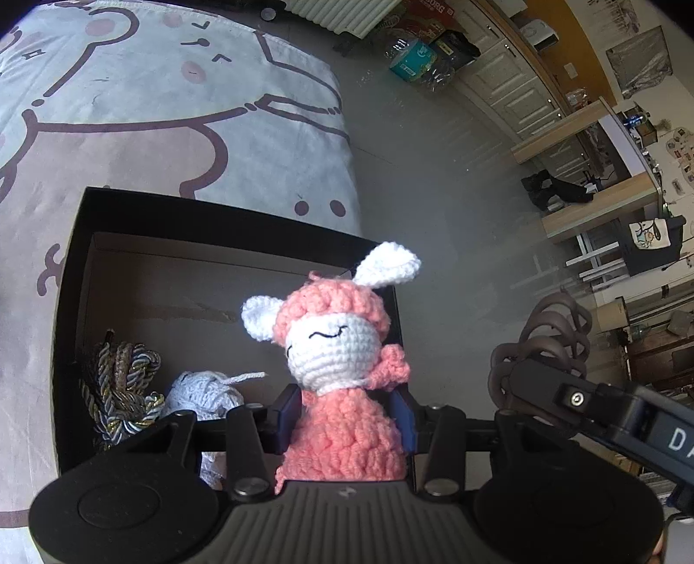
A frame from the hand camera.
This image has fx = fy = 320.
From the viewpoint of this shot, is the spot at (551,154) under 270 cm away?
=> yes
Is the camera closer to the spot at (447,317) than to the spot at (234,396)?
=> no
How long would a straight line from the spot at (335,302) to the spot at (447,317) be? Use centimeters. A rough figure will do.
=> approx. 57 cm
